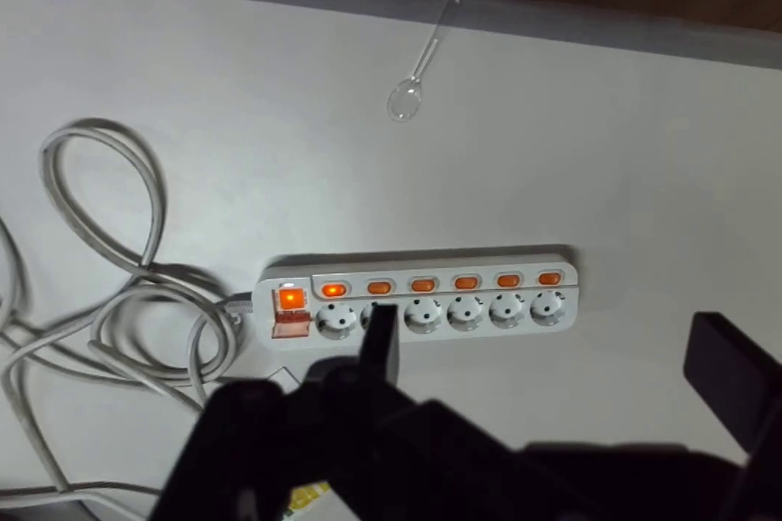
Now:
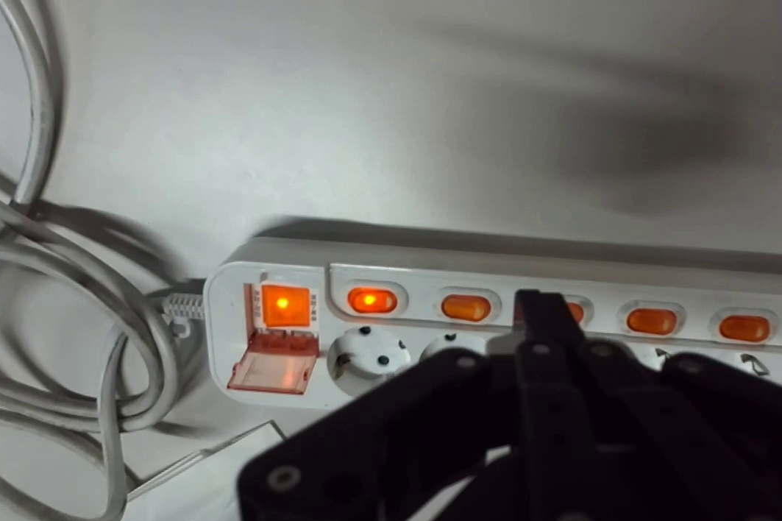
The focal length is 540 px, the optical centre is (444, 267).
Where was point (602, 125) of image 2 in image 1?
[434, 194]
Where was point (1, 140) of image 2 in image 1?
[132, 234]
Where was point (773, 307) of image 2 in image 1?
[520, 269]
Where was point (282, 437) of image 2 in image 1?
[291, 376]
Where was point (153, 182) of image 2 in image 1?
[213, 246]
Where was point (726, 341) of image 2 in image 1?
[501, 288]
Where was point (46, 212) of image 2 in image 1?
[155, 268]
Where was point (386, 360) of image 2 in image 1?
[344, 321]
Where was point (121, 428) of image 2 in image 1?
[202, 381]
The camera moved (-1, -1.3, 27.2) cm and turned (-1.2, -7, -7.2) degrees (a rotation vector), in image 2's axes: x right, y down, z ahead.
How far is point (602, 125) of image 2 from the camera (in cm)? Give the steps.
In image 1: (434, 194)
Lens distortion: small
With the camera's turn undone = (434, 194) rotated by (1.2, 7, 7.2) degrees = (510, 185)
Parallax in x = 510 − 602 = -92 px
Pixels from centre = 510 − 444 = 66 px
Depth = (focal length × move right − pixels from centre × move ahead) ÷ parallax = (540 × (-1) − 66 × 27.2) ÷ (-92) = (-540 − 1795.2) ÷ (-92) = -2335.2 ÷ (-92) = 25.4 cm
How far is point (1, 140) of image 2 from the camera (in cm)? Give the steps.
In image 1: (132, 234)
Lens distortion: small
With the camera's turn undone = (132, 234) rotated by (1.2, 7, 7.2) degrees = (221, 192)
Parallax in x = 221 − 1 = 220 px
Pixels from centre = 221 − 444 = -223 px
Depth = (focal length × move right − pixels from centre × move ahead) ÷ parallax = (540 × (-1) − (-223) × 27.2) ÷ 220 = (-540 − (-6065.6)) ÷ 220 = 5525.6 ÷ 220 = 25.1 cm
